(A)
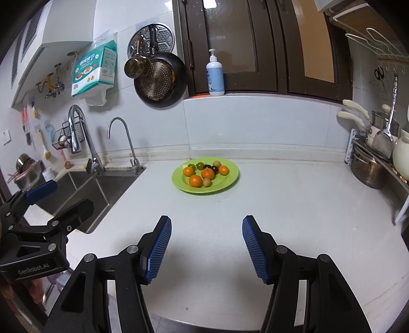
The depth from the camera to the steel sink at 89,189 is 22.2 inches.
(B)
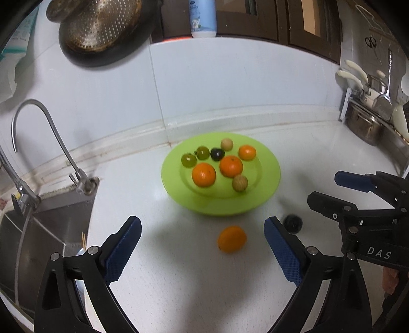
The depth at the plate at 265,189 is 9.2 inches.
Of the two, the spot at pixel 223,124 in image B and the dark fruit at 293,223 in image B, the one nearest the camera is the dark fruit at 293,223 in image B.
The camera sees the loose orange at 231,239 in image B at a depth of 6.8 inches.
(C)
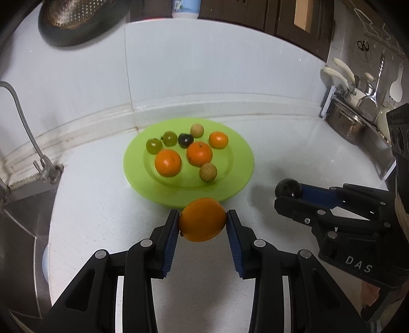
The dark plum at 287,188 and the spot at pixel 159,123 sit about 10.7 inches from each other.
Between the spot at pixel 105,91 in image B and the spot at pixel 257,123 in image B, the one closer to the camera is the spot at pixel 105,91 in image B.
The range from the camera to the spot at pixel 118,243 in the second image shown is 2.8 inches.
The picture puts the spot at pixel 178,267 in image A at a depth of 10.2 inches.
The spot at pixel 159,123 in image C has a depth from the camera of 12.1 inches.
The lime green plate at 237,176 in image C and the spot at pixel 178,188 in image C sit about 3.4 inches from each other.
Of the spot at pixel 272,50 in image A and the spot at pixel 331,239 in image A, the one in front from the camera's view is the spot at pixel 331,239 in image A.
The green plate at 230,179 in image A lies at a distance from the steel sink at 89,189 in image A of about 23.9 inches.
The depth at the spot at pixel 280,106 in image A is 19.1 inches.
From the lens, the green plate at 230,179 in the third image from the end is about 18.5 inches away.
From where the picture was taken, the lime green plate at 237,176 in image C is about 9.0 inches away.
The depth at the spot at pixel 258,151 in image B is 12.1 inches.
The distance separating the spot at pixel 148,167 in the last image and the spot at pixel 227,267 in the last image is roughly 7.2 inches.
